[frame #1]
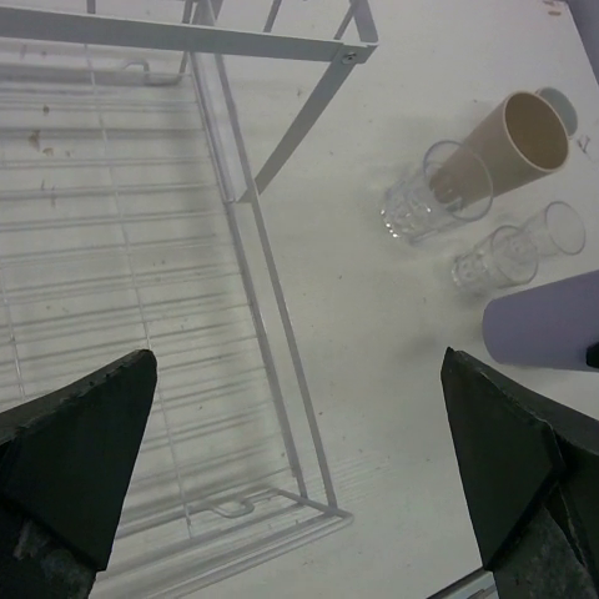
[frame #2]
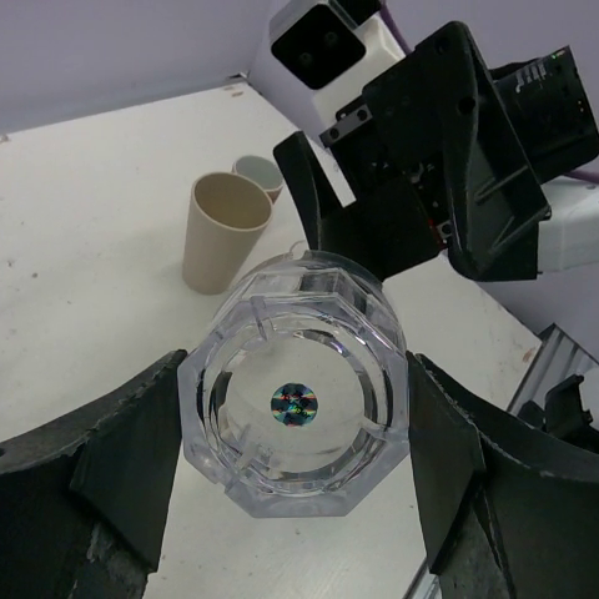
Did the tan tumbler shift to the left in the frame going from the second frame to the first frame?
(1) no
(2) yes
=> (1) no
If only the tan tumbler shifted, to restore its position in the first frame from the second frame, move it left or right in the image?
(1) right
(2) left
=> (1) right
